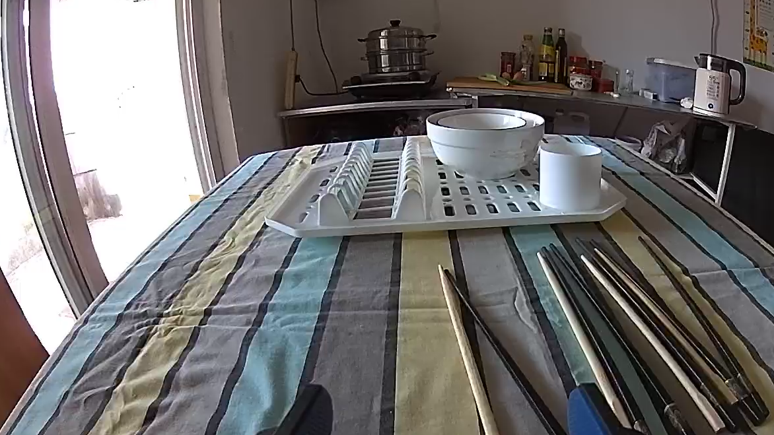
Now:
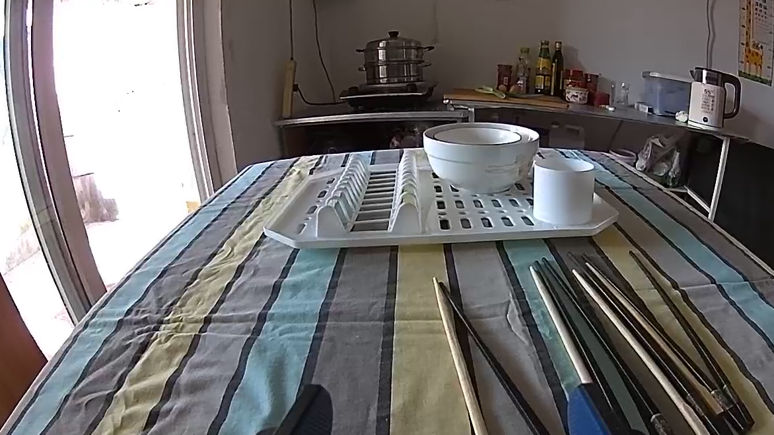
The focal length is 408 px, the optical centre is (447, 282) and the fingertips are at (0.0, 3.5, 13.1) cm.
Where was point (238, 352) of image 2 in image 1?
[238, 344]
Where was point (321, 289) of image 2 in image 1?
[323, 278]
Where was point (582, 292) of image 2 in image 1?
[591, 278]
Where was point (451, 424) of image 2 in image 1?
[458, 416]
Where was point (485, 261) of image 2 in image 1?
[491, 247]
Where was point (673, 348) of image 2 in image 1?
[685, 335]
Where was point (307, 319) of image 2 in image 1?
[309, 309]
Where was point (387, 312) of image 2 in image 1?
[391, 301]
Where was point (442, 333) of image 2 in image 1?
[448, 321]
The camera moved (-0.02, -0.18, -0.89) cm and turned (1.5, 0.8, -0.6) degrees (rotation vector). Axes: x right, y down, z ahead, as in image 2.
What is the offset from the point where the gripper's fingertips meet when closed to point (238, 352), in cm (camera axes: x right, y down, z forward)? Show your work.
In image 1: (238, 344)
Lens distortion: too large to triangulate
Depth by eye ≈ 26.0 cm
Right of the camera ≈ -14.9 cm
Down from the camera ≈ 5.0 cm
Offset = (right, down, depth) - fingertips = (-14.9, 5.0, 26.0) - (0.0, 3.5, 13.1) = (-14.9, 1.5, 12.9) cm
Is that point where the fingertips would close? no
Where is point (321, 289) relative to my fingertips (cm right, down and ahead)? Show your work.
In image 1: (323, 278)
Lens distortion: small
Without the rotation = (323, 278) rotated by (-1.5, -0.8, 0.6) degrees = (317, 287)
Shift in x = 317 - 321 = -4 px, too small to triangulate
Depth by eye ≈ 33.5 cm
Right of the camera ≈ -10.7 cm
Down from the camera ≈ 0.6 cm
Offset = (right, down, depth) - fingertips = (-10.7, 0.6, 33.5) - (0.0, 3.5, 13.1) = (-10.7, -2.9, 20.4) cm
Is that point where the fingertips would close? no
